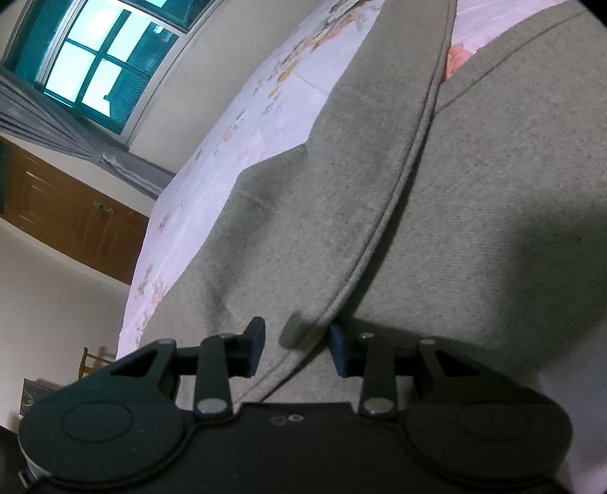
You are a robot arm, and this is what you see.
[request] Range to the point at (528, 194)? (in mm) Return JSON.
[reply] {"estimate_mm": 87}
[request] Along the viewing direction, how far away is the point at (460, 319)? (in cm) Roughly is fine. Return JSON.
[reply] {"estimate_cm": 10}
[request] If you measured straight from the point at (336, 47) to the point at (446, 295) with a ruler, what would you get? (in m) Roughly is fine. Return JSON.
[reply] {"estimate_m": 0.46}
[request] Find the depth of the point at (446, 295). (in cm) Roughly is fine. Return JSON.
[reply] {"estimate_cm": 11}
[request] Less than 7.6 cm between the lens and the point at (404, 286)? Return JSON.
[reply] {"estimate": false}
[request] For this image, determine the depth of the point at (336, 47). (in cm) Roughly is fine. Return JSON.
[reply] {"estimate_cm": 37}
